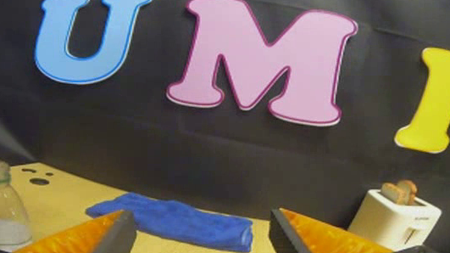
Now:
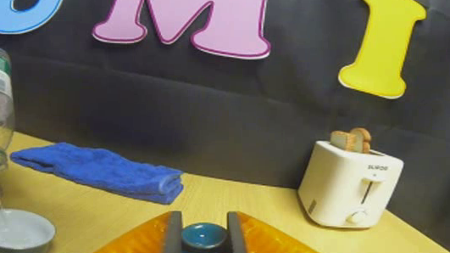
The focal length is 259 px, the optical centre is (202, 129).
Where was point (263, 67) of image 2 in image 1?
[331, 131]
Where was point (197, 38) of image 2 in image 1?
[273, 105]
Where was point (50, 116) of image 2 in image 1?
[117, 168]
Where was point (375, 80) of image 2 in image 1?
[425, 138]
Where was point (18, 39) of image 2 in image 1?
[79, 89]
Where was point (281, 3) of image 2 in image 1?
[352, 68]
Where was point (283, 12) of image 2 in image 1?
[353, 77]
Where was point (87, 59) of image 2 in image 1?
[160, 119]
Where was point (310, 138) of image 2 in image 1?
[362, 188]
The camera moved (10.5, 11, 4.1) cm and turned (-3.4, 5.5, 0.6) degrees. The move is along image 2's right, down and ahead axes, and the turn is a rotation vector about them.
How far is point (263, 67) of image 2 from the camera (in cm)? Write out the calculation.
Match in image 1: (331, 131)
Lens distortion: too large to triangulate
Depth by eye ≈ 48.1 cm
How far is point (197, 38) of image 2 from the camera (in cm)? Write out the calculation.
Match in image 1: (273, 105)
Lens distortion: too large to triangulate
Depth by eye ≈ 47.0 cm
